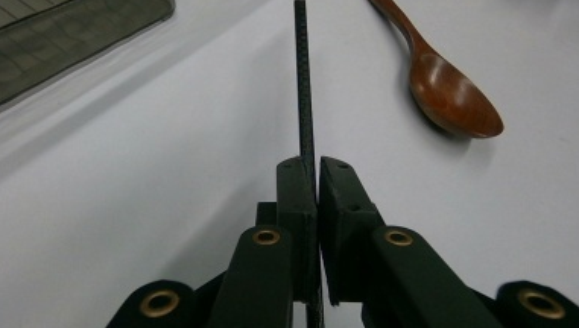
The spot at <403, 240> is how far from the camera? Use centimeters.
7.2
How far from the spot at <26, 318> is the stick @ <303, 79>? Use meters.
0.128
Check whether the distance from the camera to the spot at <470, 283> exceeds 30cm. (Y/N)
N.
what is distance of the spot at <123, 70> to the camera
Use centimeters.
17.0
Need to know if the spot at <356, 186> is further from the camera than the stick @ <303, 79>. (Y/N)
N.
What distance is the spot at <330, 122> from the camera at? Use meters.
0.176
